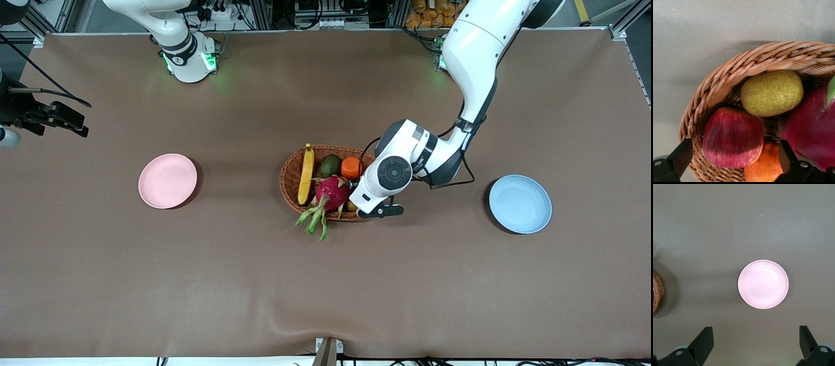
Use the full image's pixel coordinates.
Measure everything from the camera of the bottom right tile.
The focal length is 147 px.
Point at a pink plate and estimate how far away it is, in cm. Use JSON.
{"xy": [763, 283], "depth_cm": 58.7}
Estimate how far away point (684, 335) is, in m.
0.638
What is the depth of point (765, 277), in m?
0.583
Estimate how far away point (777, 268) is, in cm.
56.8
